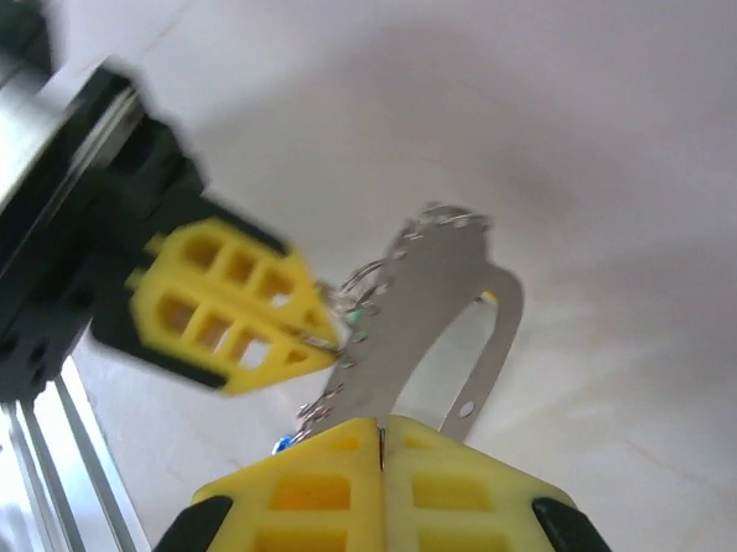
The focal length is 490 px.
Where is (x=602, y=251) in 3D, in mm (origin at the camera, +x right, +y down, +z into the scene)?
(107, -11, 220)

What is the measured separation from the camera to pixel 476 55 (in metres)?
0.28

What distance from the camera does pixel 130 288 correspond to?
0.13 meters

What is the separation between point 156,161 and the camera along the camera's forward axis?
16.2 cm

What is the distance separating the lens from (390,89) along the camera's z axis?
0.952 ft

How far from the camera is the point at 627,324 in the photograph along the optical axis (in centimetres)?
20.8

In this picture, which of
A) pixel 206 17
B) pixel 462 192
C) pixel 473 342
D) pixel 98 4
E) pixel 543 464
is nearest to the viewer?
pixel 543 464

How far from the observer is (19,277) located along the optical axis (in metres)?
0.12

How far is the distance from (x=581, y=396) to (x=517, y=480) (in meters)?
0.16

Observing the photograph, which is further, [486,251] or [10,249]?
[486,251]

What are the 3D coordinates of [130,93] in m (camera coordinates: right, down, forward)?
(-0.074, -0.057, 0.150)

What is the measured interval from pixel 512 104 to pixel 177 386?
9.69 inches

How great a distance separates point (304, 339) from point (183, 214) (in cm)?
5.1

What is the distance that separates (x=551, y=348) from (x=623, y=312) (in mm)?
34

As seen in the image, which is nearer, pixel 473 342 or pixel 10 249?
pixel 10 249

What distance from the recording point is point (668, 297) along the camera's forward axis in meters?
0.20

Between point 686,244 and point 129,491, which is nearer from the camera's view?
point 686,244

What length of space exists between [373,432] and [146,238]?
0.290 feet

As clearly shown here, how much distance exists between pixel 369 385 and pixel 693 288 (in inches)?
5.68

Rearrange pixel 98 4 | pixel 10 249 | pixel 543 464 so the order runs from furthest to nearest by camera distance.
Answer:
pixel 98 4 → pixel 543 464 → pixel 10 249

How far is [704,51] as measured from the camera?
0.23 m

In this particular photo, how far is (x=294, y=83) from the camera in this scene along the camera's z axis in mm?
320

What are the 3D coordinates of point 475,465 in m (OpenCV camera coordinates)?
(0.016, 0.028, 0.071)
